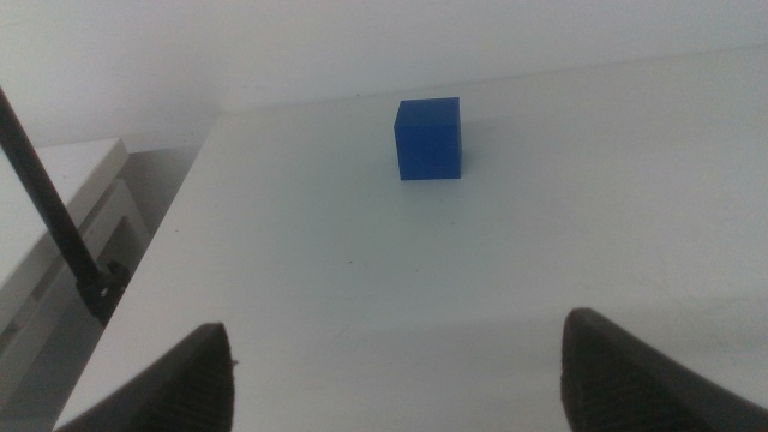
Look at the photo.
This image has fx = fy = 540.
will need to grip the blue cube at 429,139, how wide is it 4.9 cm.
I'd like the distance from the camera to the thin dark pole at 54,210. 41.3 cm.
